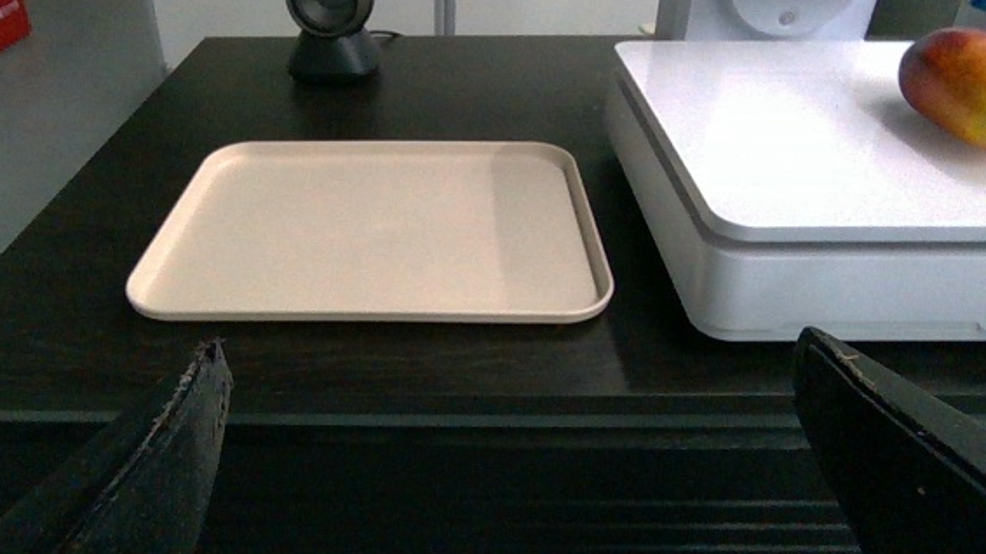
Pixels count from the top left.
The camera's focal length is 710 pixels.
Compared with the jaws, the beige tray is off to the left.
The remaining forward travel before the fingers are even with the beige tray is 13.5 inches.
